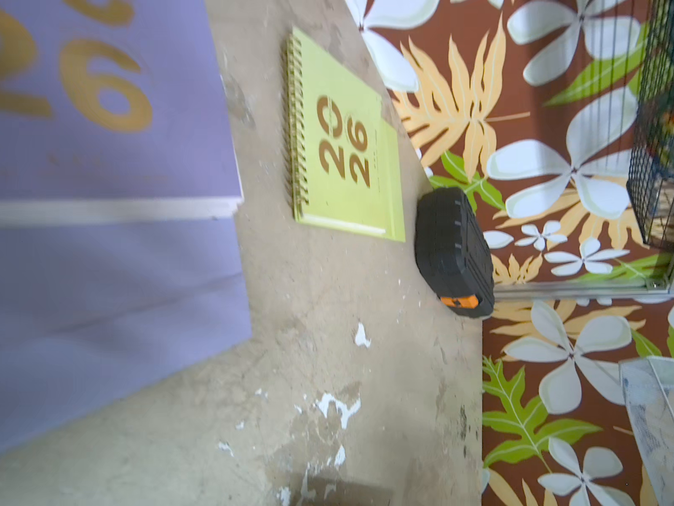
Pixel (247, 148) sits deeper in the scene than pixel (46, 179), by 0.094 meters.
